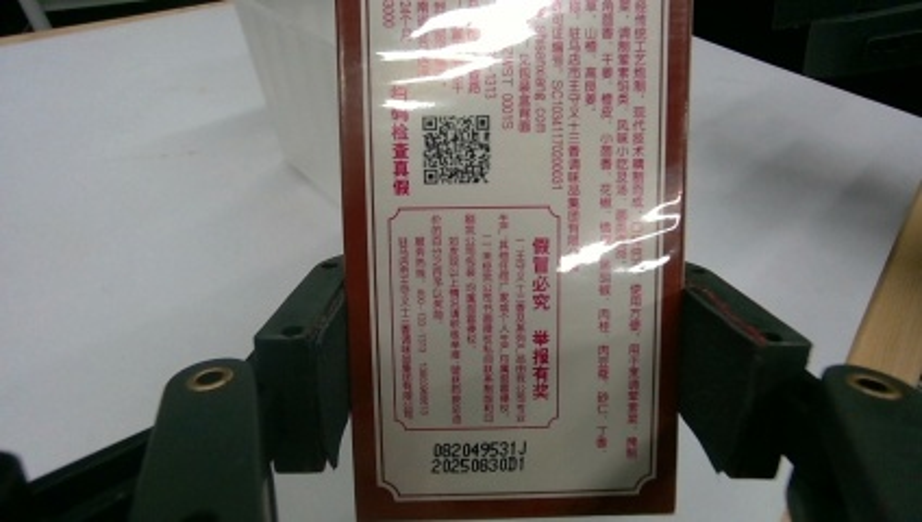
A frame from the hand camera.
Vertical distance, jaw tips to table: 8.4cm.
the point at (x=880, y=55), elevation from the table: 10.3cm.
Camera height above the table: 17.1cm.
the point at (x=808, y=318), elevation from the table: 0.0cm.
